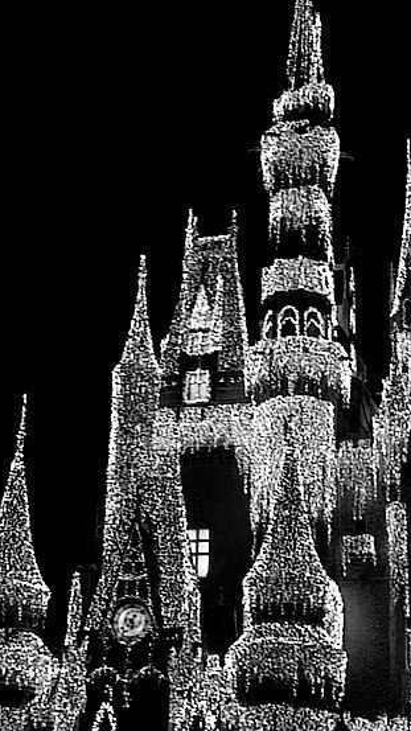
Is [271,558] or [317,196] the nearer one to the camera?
[271,558]

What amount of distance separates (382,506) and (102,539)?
8904 millimetres

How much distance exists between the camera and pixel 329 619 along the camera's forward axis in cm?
3661

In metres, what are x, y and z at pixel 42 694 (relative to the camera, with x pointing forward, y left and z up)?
(39.74, 4.43, -8.93)

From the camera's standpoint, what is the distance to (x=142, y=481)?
40.9 meters

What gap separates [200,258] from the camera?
47.1 m

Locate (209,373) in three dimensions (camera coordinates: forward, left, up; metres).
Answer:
(45.27, -0.12, -0.24)

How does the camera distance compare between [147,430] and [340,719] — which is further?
[147,430]

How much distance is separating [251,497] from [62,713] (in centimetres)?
874

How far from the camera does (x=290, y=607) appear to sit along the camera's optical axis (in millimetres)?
36312

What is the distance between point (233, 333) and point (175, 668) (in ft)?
40.3

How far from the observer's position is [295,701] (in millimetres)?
35520

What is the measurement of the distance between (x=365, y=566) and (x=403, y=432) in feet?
14.7

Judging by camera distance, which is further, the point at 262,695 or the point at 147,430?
the point at 147,430

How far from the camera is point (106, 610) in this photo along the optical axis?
3890 centimetres

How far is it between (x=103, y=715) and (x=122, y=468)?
748 centimetres

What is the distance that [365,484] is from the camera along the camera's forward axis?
42.6 m

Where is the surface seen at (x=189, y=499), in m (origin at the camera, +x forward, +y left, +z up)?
(44.20, 0.49, -4.05)

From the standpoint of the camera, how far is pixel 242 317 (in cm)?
4648

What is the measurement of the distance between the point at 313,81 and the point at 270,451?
12054 mm

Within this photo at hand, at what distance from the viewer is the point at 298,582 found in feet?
120
